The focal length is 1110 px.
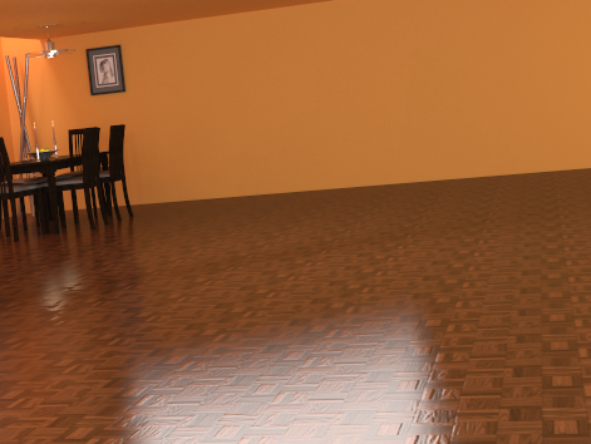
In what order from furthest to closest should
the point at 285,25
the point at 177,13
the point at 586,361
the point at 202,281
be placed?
the point at 285,25
the point at 177,13
the point at 202,281
the point at 586,361

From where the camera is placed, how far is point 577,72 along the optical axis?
32.1ft

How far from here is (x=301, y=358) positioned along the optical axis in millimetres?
3698

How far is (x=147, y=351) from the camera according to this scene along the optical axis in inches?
157

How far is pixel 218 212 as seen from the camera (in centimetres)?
911

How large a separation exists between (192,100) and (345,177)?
5.34 feet

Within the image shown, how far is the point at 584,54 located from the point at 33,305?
6111 millimetres

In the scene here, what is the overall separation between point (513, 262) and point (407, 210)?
2709 millimetres

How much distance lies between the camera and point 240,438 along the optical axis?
2.87 meters

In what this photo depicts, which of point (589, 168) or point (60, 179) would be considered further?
point (589, 168)

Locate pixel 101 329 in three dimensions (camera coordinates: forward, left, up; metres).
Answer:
(4.51, 0.79, -0.44)

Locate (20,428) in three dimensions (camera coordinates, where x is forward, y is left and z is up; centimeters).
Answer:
(312, 78, -59)

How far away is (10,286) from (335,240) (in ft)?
6.31

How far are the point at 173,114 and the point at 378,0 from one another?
2199 mm

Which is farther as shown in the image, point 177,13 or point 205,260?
point 177,13

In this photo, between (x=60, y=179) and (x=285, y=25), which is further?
(x=285, y=25)

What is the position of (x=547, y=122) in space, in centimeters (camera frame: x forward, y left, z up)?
(990, -217, 87)

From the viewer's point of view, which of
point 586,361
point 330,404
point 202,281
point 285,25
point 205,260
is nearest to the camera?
point 330,404

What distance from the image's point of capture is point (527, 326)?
12.7ft

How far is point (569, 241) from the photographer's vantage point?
5.74 meters

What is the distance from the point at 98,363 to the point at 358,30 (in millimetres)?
6748

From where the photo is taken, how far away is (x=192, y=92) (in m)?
10.5

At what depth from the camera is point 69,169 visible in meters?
10.9
